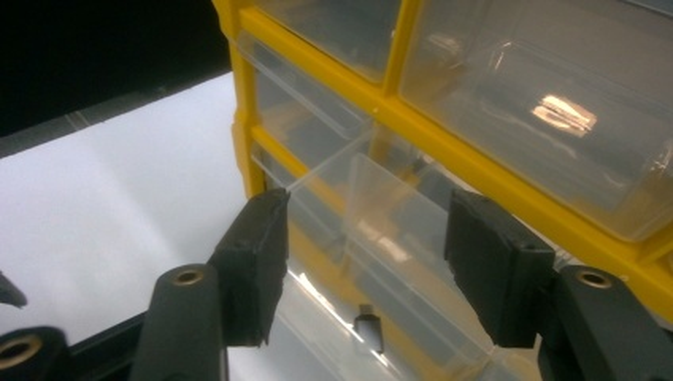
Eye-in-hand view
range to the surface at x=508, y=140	141 millimeters
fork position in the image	can't see any fork
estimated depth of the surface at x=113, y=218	357 millimeters
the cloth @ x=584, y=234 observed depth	not in frame
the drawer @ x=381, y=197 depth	178 millimeters
